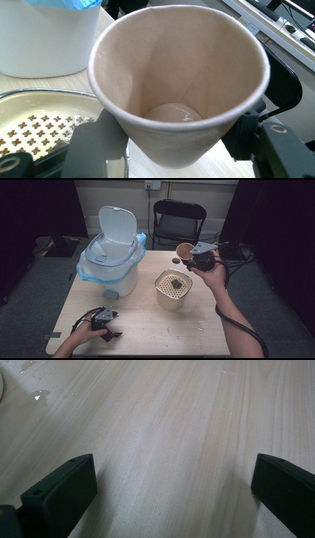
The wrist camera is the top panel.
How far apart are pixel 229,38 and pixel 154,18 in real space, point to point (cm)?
4.1 cm
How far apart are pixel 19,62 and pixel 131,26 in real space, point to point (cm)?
29.4 cm
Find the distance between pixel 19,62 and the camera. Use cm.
27.7 cm
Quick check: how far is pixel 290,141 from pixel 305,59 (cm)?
142.6 cm
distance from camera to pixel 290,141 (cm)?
6.0 cm
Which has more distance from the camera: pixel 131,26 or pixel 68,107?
pixel 68,107
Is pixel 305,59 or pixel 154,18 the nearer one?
pixel 154,18
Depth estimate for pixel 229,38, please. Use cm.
8.0 cm
